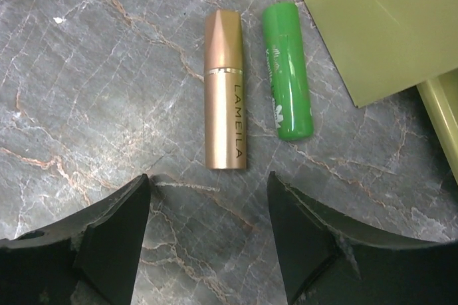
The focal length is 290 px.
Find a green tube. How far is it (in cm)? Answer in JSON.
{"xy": [288, 71], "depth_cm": 14.2}
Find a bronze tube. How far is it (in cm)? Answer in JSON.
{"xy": [224, 91], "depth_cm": 14.0}
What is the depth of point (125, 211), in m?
0.10
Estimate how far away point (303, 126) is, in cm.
14.0
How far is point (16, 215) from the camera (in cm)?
15.6
